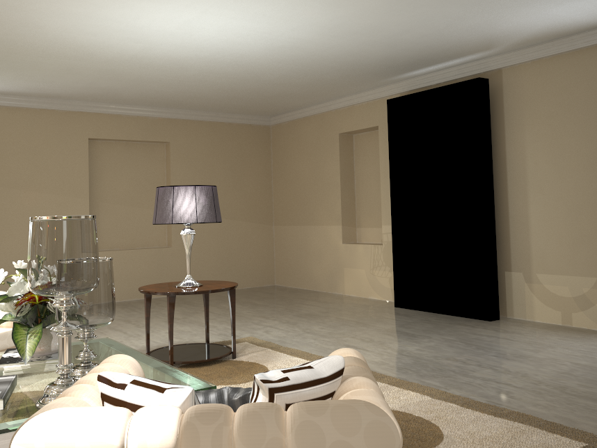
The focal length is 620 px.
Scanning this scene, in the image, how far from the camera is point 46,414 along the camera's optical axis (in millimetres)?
1382

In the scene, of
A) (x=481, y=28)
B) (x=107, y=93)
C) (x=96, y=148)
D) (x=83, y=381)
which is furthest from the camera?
(x=96, y=148)

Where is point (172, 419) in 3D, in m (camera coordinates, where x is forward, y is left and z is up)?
(1.37, 0.28, -0.43)

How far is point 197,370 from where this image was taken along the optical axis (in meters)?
3.95

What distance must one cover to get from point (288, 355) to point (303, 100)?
3.96m

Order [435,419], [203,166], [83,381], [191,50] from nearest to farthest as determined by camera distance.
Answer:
1. [83,381]
2. [435,419]
3. [191,50]
4. [203,166]

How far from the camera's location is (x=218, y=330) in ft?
17.5

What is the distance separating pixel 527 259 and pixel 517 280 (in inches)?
8.7

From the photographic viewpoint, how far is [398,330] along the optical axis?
202 inches

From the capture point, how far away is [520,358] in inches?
161

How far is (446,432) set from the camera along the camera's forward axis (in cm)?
275

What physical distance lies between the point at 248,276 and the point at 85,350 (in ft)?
19.3

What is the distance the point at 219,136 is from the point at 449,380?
5358 mm

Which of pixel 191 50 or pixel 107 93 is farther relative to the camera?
pixel 107 93

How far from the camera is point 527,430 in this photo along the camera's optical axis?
274 centimetres

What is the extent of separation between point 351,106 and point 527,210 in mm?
2613

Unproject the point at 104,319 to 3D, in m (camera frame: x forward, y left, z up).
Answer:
(2.49, 0.78, -0.38)

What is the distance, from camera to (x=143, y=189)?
303 inches

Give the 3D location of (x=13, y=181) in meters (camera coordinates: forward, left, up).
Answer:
(6.68, 3.12, 0.46)

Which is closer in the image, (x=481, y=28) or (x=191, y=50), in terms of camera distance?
(x=481, y=28)

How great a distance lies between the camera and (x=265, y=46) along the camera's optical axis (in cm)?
498

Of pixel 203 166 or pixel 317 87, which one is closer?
pixel 317 87

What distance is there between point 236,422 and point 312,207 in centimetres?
659
